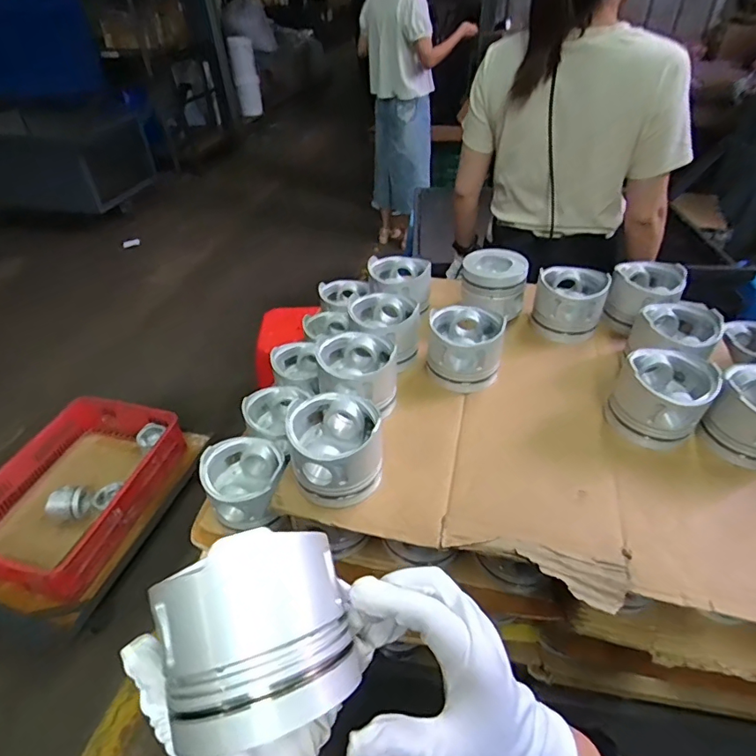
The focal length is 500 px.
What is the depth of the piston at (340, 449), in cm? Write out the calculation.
Endpoints: (333, 392), (333, 507)
Real size ~ 13.2 cm
Size in pixels = 507 - 392 = 115 px
Distance from the camera = focal length * real size / size in pixels = 500 * 13.2 / 115 = 57.4 cm
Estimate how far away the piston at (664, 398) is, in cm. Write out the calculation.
Endpoints: (680, 352), (644, 446)
Real size ~ 12.9 cm
Size in pixels = sqrt((680 - 644)**2 + (446 - 352)**2) = 101 px
Distance from the camera = focal length * real size / size in pixels = 500 * 12.9 / 101 = 63.9 cm
